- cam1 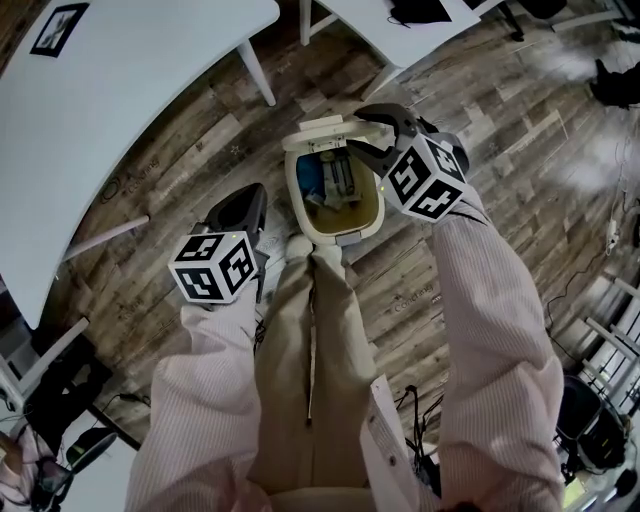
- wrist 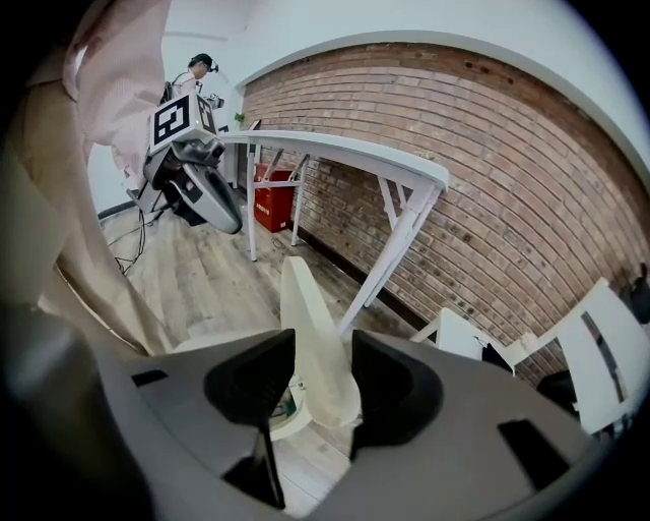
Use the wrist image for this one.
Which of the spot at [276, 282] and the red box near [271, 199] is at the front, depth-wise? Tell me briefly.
The spot at [276, 282], it seems.
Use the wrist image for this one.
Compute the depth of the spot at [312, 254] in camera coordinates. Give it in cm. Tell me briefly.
Estimated at 116.9 cm.
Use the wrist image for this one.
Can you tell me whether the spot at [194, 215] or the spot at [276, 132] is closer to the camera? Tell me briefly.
Pretty sure it's the spot at [194, 215].
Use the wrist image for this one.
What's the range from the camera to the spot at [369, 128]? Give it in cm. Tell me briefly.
Estimated at 64.9 cm.
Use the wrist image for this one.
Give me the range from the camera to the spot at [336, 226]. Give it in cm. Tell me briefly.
The depth is 102.5 cm.
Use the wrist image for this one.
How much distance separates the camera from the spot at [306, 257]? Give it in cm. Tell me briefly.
I'd estimate 113.8 cm.
